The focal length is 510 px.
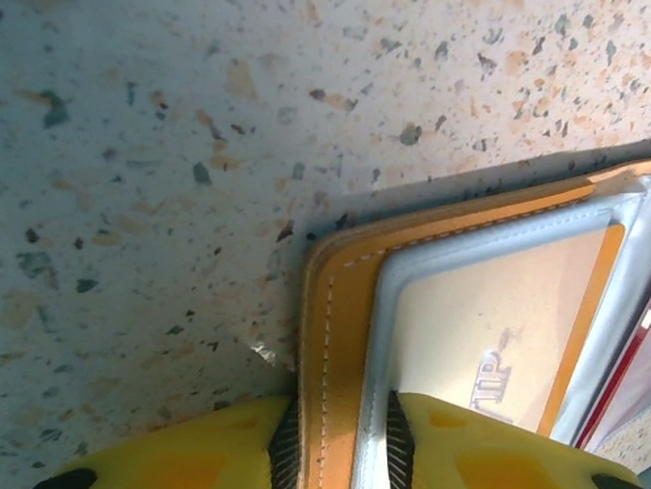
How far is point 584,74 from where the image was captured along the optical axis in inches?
3.36

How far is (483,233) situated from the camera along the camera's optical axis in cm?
8.2

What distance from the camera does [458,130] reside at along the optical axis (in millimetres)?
78

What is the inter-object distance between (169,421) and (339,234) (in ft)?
0.128

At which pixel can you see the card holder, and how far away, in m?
[332, 295], 0.074 m

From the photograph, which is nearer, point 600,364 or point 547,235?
point 547,235

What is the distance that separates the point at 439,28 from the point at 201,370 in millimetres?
59

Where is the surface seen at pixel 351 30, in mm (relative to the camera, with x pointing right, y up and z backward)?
(3, 26, -61)

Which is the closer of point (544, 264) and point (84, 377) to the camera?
point (84, 377)

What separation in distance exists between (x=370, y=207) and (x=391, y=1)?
0.094 feet

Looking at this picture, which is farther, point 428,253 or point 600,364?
point 600,364

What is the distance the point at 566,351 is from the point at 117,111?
105 mm

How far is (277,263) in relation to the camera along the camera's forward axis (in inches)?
2.91

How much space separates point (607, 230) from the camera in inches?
3.82

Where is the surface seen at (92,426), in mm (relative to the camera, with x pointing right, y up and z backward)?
(-33, -26, -73)

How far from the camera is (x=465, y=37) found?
0.228 feet

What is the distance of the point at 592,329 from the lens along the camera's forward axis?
115 mm

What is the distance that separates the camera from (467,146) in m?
0.081
